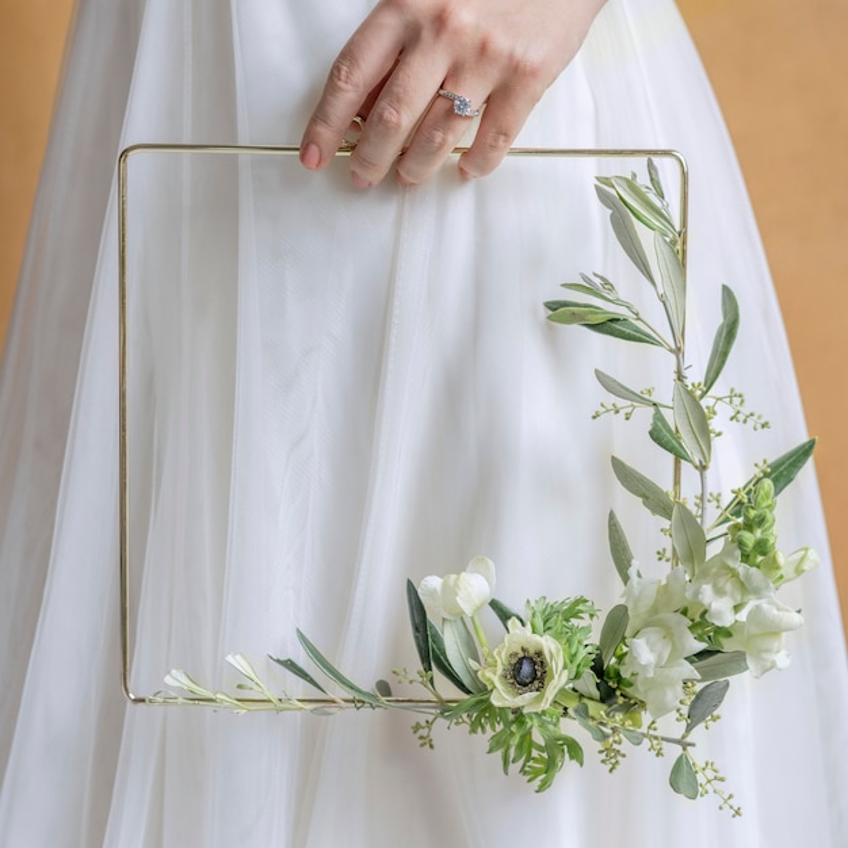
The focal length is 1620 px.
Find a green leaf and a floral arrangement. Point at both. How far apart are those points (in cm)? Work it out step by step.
Green leaf: pixel (606, 325), depth ≈ 73.7 cm
Floral arrangement: pixel (650, 615), depth ≈ 69.9 cm
Difference in the image plane ≈ 12.8 cm
Depth difference = 73.7 - 69.9 = 3.8 cm
Distance = √(difference in the image plane² + depth difference²) = √(12.8² + 3.8²) = 13.4 cm
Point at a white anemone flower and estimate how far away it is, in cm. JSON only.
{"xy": [524, 669], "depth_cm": 68.3}
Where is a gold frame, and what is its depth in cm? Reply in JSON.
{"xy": [122, 370], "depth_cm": 75.7}
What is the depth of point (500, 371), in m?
0.753
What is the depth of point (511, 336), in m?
0.755
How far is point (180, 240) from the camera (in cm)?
77.5
